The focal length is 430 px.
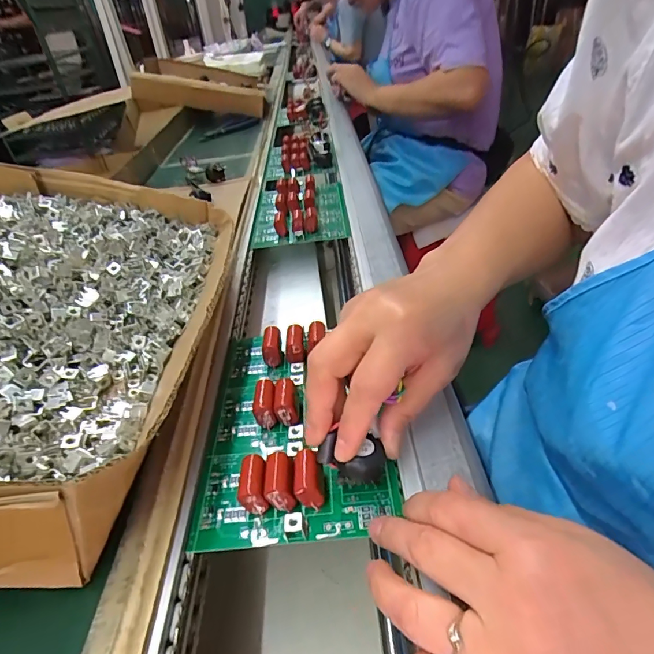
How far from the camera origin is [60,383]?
0.300m

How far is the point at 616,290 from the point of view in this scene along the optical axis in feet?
0.773

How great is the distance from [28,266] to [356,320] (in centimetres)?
28.5

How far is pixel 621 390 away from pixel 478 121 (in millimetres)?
980

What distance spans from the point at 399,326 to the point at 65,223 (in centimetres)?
34.4

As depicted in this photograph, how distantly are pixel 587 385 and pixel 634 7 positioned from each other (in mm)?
216

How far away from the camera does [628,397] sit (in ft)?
0.689

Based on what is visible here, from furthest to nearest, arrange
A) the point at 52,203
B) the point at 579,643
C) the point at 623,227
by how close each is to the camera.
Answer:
the point at 52,203, the point at 623,227, the point at 579,643

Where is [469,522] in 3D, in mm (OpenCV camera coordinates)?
(61, 84, 186)

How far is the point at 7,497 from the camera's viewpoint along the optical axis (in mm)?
179

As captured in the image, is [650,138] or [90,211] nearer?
[650,138]

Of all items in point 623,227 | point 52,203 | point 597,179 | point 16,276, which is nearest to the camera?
point 623,227

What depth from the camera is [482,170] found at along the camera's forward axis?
3.643ft

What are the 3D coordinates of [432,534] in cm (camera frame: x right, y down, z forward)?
(4.7, 9.2, 19.2)

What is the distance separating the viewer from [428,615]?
0.168 metres

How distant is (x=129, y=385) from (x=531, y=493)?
1.039 ft

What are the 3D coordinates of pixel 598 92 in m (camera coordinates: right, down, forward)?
(0.170, -0.147, 0.271)

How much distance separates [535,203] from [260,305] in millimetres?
327

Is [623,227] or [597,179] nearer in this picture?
[623,227]

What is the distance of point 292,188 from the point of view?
639 millimetres

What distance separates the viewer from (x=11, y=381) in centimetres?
28.9

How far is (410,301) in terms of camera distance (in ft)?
0.774
